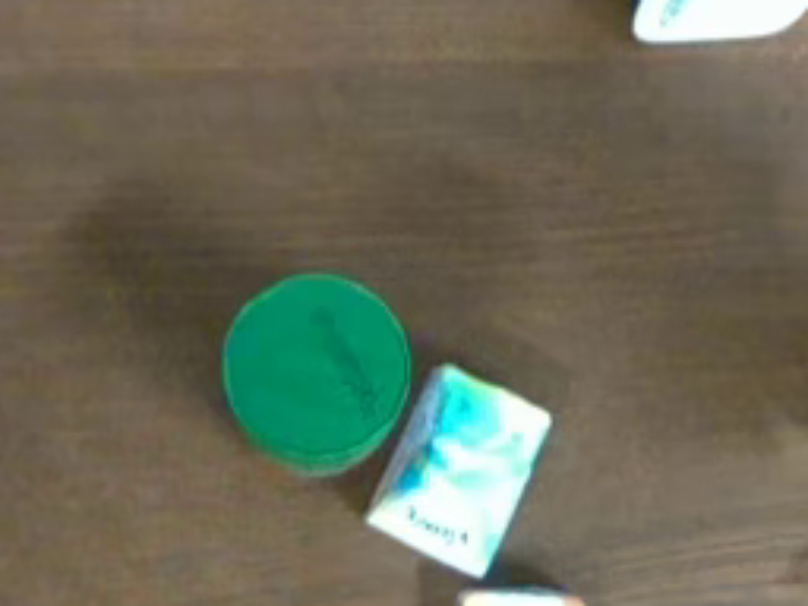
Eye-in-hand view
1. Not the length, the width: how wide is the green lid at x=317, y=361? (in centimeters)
~6.4 cm
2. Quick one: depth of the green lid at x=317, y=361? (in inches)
~14.3 in
